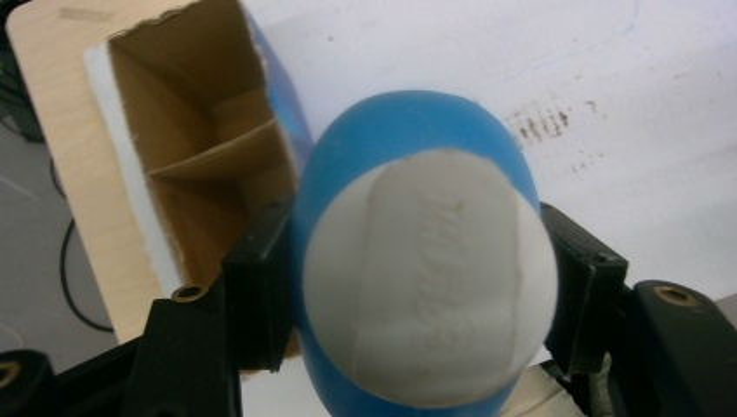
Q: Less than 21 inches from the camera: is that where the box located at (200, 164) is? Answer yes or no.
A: yes
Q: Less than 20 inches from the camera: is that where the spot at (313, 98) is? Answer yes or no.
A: yes
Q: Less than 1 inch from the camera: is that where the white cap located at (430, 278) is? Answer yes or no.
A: no
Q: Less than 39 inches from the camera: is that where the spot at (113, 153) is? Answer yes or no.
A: yes
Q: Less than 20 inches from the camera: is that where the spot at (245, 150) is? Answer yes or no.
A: yes
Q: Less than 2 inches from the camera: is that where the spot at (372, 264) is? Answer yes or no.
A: no
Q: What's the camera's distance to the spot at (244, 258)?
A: about 2.9 inches
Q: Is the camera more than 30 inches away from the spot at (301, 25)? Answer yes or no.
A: no
